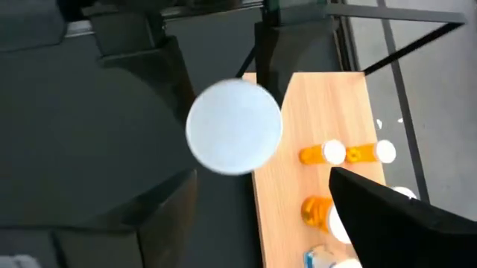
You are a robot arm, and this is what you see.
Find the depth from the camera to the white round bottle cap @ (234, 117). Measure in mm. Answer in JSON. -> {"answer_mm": 109}
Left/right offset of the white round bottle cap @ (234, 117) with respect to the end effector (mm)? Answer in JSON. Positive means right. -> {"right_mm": -13}
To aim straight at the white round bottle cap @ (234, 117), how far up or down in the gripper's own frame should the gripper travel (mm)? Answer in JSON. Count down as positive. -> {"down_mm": -25}
